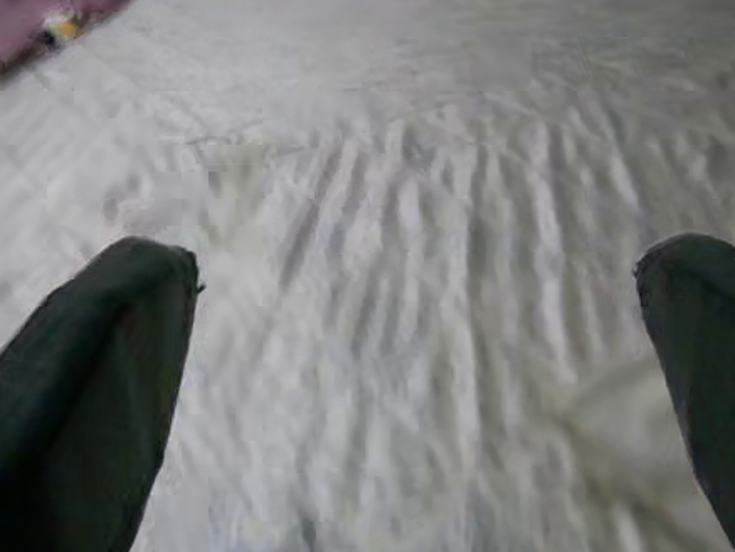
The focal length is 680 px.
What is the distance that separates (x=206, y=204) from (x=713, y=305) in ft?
1.863

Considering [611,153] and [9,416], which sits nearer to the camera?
[9,416]

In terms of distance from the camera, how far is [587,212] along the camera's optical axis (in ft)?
1.888

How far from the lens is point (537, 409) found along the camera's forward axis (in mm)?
411

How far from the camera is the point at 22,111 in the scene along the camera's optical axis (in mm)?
801

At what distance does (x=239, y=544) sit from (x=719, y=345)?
31.5 cm

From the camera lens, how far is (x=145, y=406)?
85 mm

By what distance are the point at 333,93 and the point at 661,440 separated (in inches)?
22.97

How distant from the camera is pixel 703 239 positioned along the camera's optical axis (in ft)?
0.315

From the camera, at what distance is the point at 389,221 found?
1.893 ft

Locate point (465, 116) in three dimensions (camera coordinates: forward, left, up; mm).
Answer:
(727, -104, 170)

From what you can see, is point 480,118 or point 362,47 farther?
point 362,47

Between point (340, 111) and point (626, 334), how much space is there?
0.419 metres

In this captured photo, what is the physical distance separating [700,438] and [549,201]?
52.0cm

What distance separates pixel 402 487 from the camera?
374mm

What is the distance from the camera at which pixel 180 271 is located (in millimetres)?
98

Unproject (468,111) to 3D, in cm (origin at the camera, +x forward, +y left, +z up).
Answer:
(73.8, -11.0, 17.9)

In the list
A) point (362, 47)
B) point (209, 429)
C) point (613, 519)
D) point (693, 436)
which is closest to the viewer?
point (693, 436)

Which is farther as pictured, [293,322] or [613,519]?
[293,322]

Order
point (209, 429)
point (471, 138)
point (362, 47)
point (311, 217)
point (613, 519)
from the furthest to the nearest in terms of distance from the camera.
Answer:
point (362, 47) > point (471, 138) > point (311, 217) > point (209, 429) > point (613, 519)

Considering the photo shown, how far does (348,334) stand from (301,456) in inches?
3.99

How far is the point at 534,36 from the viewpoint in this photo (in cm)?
91.8

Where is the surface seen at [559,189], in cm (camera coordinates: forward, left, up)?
(60.6, -17.0, 7.7)
